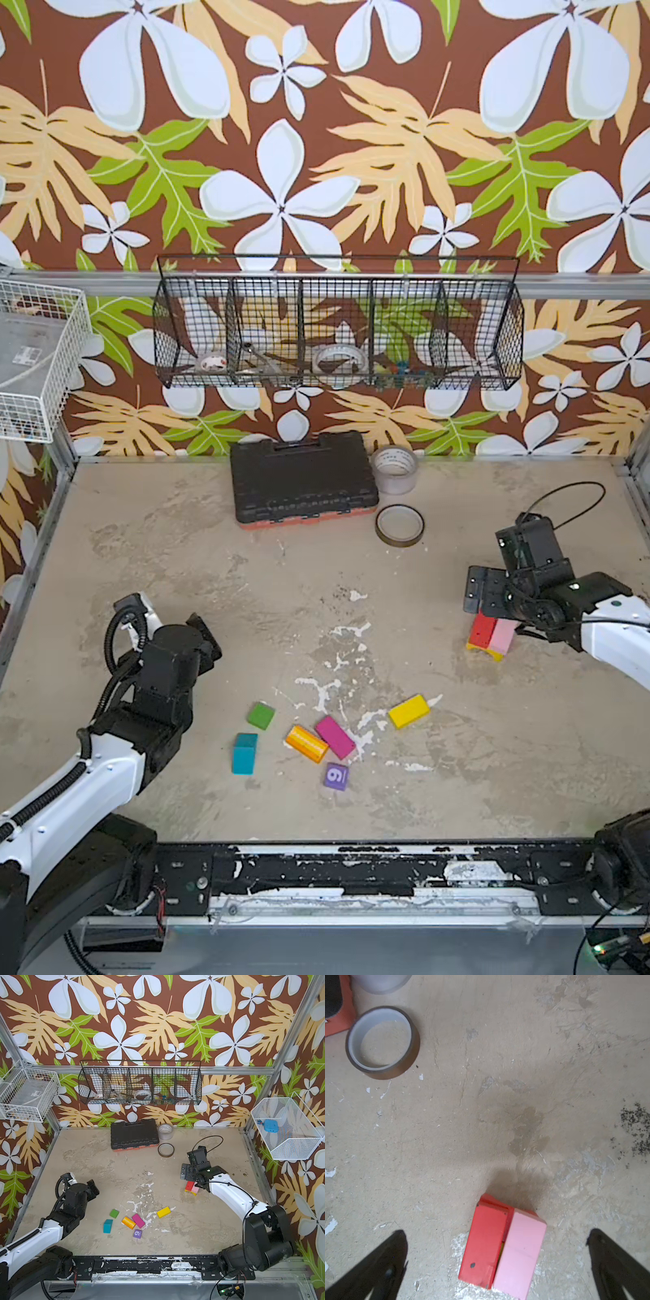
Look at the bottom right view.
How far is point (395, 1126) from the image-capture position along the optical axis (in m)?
0.234

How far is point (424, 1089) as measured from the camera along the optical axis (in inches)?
9.40

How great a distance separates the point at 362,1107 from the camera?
244 mm

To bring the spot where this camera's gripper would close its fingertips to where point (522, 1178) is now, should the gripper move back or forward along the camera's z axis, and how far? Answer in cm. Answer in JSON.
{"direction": "forward", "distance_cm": 11.2}

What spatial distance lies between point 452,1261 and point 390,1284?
0.433 feet

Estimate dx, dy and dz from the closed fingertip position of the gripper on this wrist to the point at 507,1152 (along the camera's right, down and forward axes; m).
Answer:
(0.020, -0.034, 0.119)

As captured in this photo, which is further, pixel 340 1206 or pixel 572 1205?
pixel 340 1206

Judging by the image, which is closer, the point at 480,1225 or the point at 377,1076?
the point at 480,1225

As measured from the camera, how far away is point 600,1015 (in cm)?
23.1

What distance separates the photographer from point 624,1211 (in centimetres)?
18.8

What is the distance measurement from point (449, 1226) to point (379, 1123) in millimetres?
146

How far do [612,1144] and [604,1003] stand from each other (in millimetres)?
177

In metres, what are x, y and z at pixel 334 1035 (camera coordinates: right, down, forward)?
(-0.214, -0.134, 0.268)

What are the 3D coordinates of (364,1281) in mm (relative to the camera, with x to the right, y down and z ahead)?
(-44, 49, 69)

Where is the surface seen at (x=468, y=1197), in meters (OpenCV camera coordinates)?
(-0.020, 0.064, 0.209)

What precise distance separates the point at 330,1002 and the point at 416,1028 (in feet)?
0.314

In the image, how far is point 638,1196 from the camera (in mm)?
189

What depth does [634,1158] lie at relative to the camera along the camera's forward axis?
0.196m

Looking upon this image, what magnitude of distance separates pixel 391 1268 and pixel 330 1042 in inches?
12.21

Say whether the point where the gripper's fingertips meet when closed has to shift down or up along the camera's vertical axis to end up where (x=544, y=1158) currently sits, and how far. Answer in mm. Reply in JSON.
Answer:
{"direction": "up", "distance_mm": 27}

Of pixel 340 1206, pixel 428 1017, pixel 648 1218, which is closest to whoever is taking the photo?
pixel 648 1218

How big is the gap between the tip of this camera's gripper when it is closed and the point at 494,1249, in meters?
0.074

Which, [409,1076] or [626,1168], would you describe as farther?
[409,1076]

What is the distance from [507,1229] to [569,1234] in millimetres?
78

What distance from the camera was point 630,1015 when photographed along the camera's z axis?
8.91 inches

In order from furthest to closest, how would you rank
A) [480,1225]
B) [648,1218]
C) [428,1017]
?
[428,1017]
[648,1218]
[480,1225]

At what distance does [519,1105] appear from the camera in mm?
222
